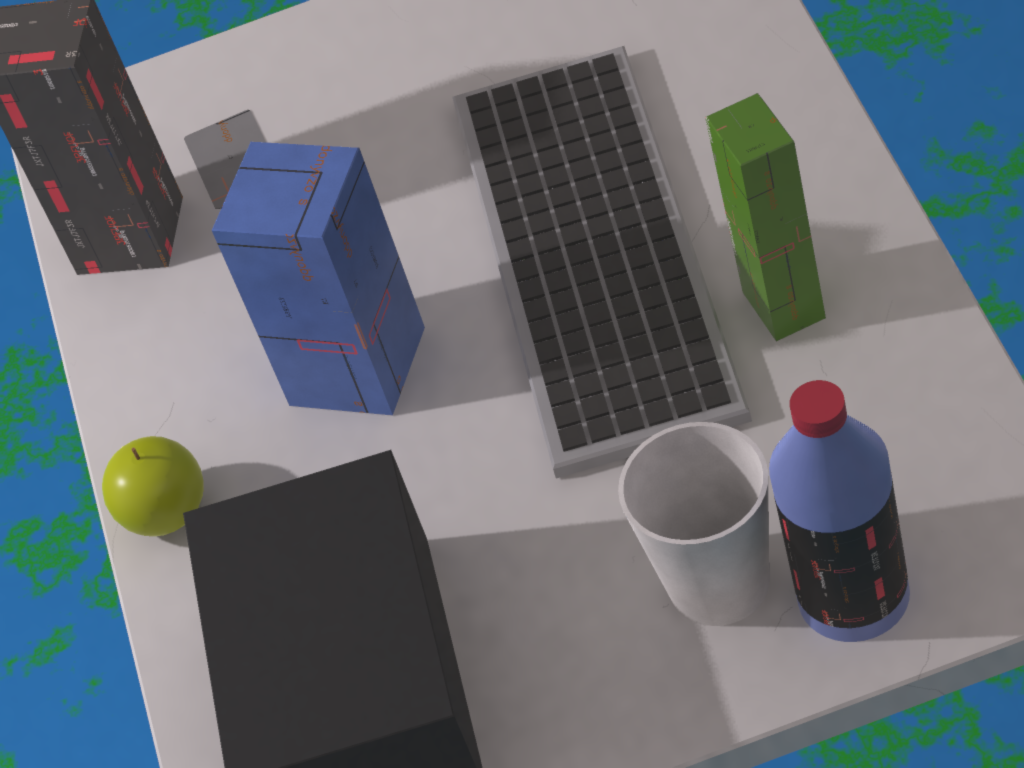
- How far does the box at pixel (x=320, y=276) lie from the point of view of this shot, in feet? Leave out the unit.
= 5.3
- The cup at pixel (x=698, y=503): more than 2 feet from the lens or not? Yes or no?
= yes
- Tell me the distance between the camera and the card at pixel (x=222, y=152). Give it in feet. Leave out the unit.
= 6.2
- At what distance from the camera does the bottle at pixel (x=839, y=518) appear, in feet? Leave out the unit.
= 4.7
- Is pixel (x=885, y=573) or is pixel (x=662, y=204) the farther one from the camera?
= pixel (x=662, y=204)
